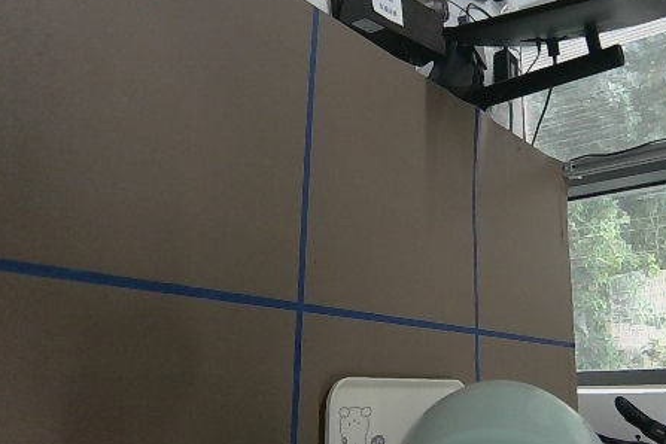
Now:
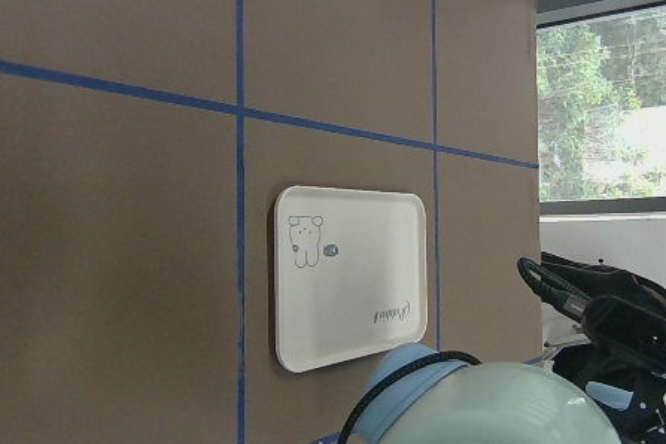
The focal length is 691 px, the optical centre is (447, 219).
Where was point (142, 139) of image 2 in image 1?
[213, 339]
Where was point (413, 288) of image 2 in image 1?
out of view
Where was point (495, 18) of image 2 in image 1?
[529, 205]
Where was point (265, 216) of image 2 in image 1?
[318, 409]
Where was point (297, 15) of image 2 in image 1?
[354, 215]
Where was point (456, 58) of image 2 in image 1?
[495, 245]
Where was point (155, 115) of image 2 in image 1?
[226, 315]
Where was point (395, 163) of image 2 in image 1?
[439, 349]
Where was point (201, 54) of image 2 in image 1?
[270, 256]
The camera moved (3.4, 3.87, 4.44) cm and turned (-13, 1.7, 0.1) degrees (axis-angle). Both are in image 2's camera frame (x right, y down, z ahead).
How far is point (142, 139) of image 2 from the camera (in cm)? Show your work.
In image 1: (213, 339)
Lens distortion: small
With the camera's turn undone = (213, 339) rotated by (13, -1.7, -0.1) degrees = (193, 182)
Parallax in x = 193 - 142 = 51 px
Pixels from centre = 193 - 447 = -254 px
Depth = (focal length * move right - pixels from centre * move ahead) / parallax = (691 * 3.4 - (-254) * 4.44) / 51 = (2349.4 - (-1127.76)) / 51 = 3477.16 / 51 = 68.2 cm
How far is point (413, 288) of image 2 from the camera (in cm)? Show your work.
In image 1: out of view, so can't triangulate
Depth ~ 104.9 cm
